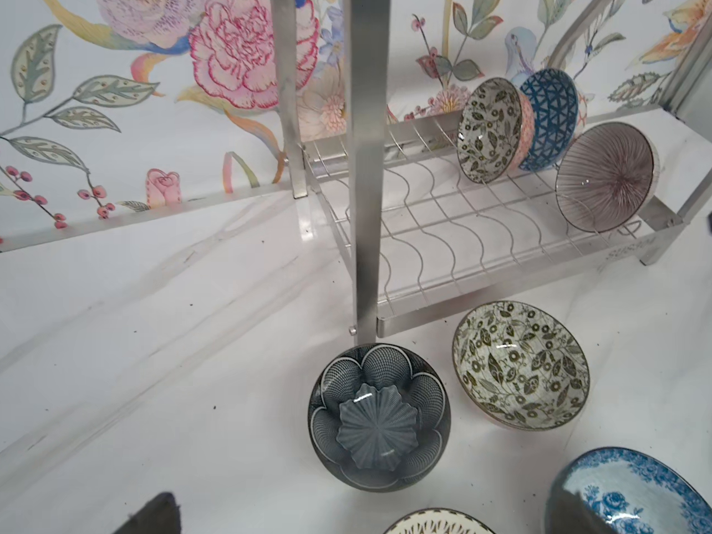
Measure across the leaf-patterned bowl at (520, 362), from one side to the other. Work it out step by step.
Real span ≈ 10.5 cm
Edge pixels: (483, 411), (557, 321)
Apparent span = sqrt((557 - 483)^2 + (411 - 321)^2) = 117 px
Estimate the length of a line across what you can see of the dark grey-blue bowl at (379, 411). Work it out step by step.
Real span ≈ 11.4 cm
Edge pixels: (308, 417), (449, 417)
Apparent span = 449 - 308 = 141 px
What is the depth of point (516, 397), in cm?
35.8
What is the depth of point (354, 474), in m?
0.286
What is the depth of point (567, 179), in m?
0.473
